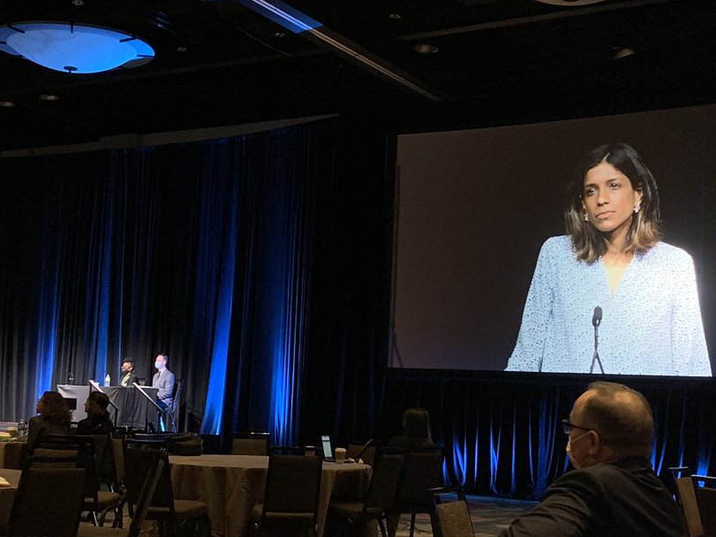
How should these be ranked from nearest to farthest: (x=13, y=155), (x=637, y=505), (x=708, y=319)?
(x=637, y=505) → (x=708, y=319) → (x=13, y=155)

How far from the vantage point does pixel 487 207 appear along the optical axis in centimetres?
1147

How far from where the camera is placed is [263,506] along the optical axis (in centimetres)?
658

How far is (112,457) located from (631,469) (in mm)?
6320

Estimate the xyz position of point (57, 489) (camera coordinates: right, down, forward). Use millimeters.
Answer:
(-1336, 983, 4607)

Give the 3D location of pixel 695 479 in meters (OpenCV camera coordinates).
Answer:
(1.71, 1.07, 5.31)

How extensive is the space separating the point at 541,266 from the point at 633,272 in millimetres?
1094

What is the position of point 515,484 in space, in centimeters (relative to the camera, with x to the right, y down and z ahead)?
(172, 236, 1144)

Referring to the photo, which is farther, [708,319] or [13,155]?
[13,155]

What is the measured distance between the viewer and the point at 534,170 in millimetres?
11120

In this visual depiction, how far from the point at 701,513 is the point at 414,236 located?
7.01m

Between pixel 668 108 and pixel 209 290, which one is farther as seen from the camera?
pixel 209 290

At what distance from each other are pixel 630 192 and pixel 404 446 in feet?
13.2

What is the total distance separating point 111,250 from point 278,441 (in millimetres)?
4322

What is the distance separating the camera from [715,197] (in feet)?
32.6

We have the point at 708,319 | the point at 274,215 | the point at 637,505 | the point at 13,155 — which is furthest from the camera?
the point at 13,155

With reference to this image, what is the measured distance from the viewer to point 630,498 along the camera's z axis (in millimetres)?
2515

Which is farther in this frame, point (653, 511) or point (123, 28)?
point (123, 28)

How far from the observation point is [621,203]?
10505 millimetres

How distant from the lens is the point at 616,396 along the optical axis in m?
2.66

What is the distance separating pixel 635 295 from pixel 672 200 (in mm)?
994

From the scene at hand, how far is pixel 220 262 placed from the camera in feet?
46.1

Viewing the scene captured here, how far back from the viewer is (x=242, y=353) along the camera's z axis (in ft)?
44.0
